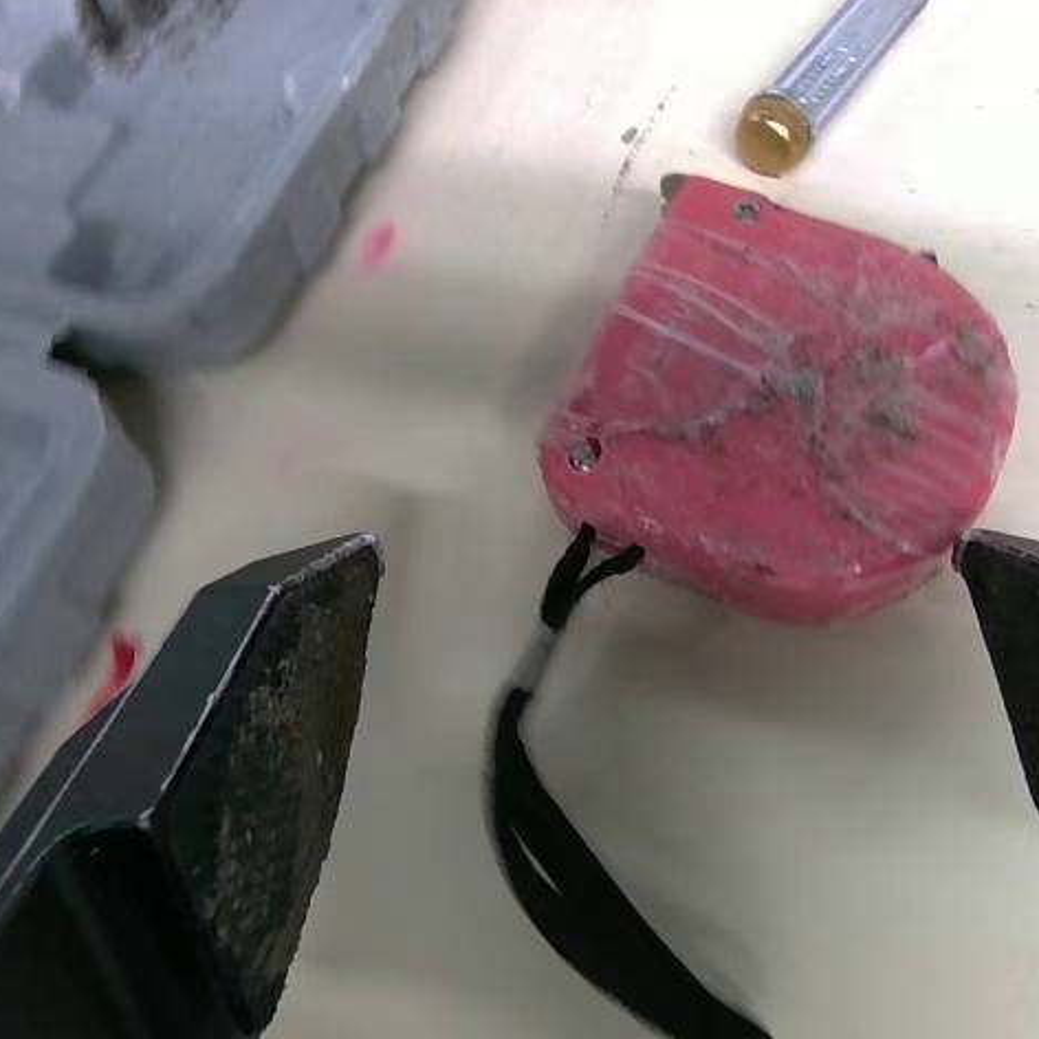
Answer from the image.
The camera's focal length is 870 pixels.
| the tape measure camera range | 4in |
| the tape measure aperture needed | 2in |
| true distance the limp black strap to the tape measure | 2in |
